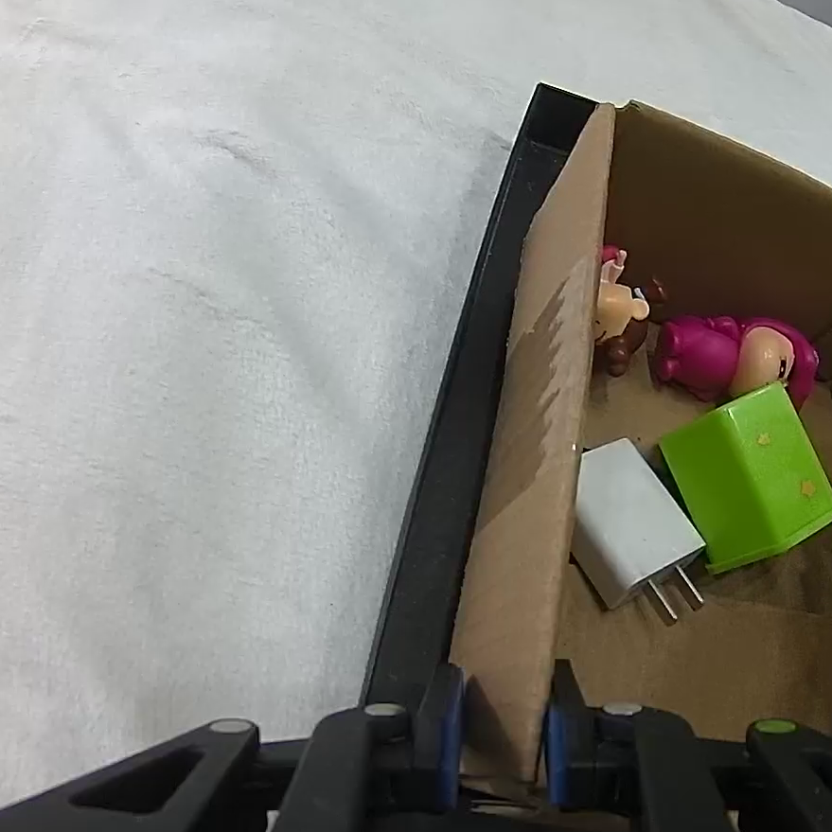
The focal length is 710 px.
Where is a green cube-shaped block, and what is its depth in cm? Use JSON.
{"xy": [753, 476], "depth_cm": 20.1}
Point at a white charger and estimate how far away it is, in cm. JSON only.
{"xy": [630, 519], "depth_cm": 20.8}
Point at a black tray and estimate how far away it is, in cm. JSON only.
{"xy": [436, 448], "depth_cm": 22.6}
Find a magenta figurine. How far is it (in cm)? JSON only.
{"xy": [730, 348], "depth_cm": 23.8}
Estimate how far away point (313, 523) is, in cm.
20.9
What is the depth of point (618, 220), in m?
0.220
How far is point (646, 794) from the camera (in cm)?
7.7
